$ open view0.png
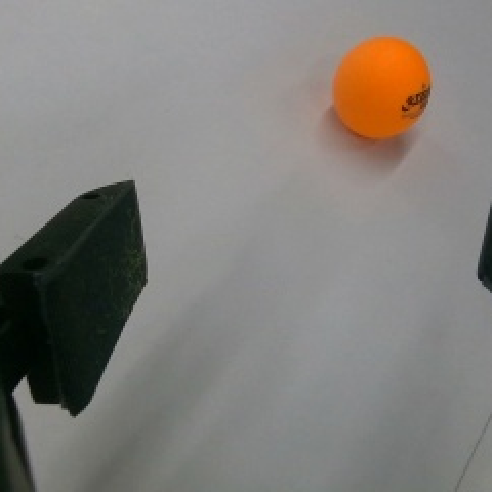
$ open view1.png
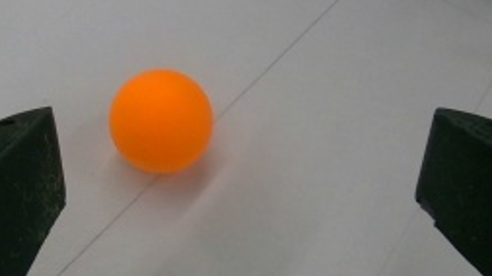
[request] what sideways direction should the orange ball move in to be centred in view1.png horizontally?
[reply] right
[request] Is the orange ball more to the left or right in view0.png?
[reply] right
